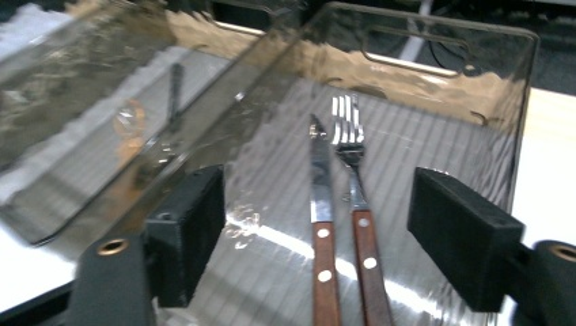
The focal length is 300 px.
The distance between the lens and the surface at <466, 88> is 0.241 meters.
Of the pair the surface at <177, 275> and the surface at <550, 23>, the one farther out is the surface at <550, 23>.
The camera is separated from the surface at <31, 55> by 0.252 meters.
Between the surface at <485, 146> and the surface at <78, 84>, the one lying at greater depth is the surface at <78, 84>.
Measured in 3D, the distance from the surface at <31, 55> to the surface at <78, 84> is 0.043 meters.
